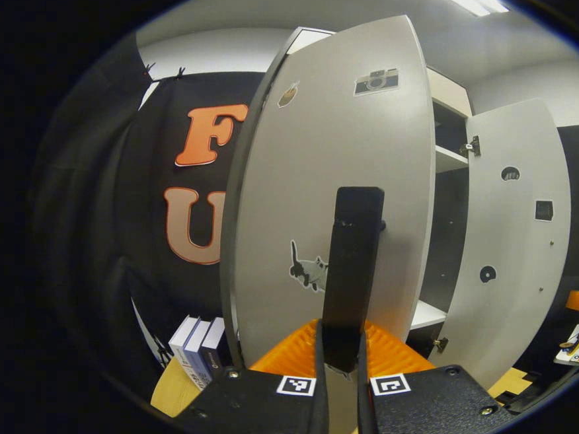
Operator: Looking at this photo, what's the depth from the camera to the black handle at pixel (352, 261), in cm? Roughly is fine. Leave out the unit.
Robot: 11
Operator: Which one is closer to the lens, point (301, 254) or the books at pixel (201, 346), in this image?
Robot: point (301, 254)
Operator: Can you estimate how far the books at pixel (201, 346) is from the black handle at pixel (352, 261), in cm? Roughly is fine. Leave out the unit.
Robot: 40
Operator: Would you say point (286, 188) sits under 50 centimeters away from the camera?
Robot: Yes.
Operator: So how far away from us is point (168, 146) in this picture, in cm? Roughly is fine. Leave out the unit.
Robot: 73
